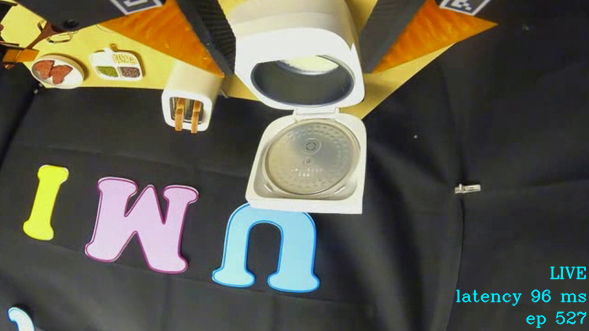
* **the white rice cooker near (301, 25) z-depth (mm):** 380
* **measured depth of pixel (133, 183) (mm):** 834
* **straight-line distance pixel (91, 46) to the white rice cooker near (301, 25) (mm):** 589
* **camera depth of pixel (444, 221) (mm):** 925
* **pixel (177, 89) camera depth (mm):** 610
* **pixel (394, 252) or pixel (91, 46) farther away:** pixel (394, 252)
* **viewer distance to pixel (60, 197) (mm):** 730
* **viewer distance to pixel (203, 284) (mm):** 811
